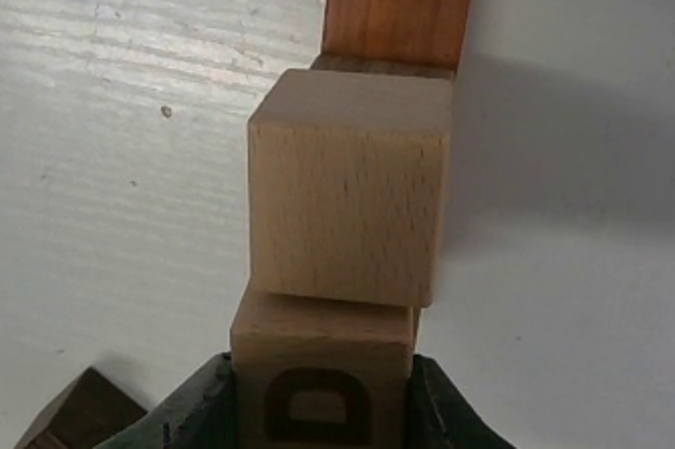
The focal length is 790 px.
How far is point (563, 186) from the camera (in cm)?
19.4
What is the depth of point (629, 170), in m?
0.190
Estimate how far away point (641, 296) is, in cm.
20.6
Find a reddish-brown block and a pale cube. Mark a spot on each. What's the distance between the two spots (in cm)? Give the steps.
Reddish-brown block: at (395, 9), depth ≈ 16.4 cm
Pale cube: at (351, 186), depth ≈ 12.0 cm
Gap in the image plane ≈ 4.3 cm
Depth gap = 16.4 - 12.0 = 4.4 cm
Total distance = sqrt(gap in the image plane^2 + depth gap^2) = sqrt(4.3^2 + 4.4^2) = 6.2 cm
